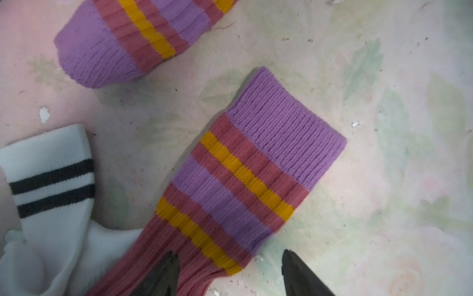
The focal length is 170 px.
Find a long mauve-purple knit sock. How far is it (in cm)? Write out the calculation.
Position in the image: (256, 167)
Opposite edges: (172, 178), (259, 248)
Apparent size = √((259 − 172)² + (248 − 178)²) = 112 px
Physical size ≈ 7.2 cm
Distance from the camera = focal length × physical size / apparent size = 170 × 7.2 / 112 = 10.9 cm
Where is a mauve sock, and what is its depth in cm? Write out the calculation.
Position in the image: (245, 184)
Opposite edges: (172, 178), (259, 248)
Apparent size = √((259 − 172)² + (248 − 178)²) = 112 px
Physical size ≈ 7.3 cm
Distance from the camera = focal length × physical size / apparent size = 170 × 7.3 / 112 = 11.1 cm
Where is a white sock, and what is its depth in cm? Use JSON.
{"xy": [53, 184], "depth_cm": 12.4}
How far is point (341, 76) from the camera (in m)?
0.111
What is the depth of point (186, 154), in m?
0.119
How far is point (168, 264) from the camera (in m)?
0.080
